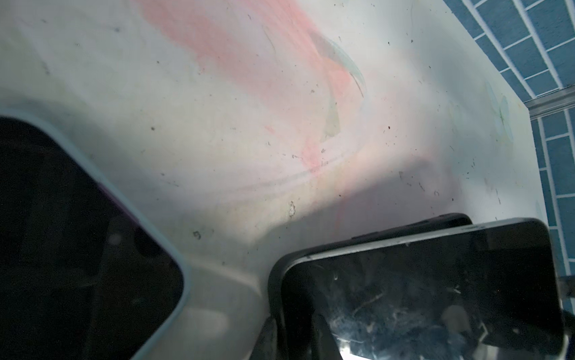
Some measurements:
the point at (x=232, y=59) to the point at (x=266, y=357) depth separation	1.9 inches.
the point at (x=208, y=121) distance from viewpoint	4.0 inches.
estimated depth of the point at (x=227, y=130)	4.2 inches.
measured depth of the point at (x=456, y=132)	10.0 inches.
the point at (x=279, y=223) camera depth	4.4 inches.
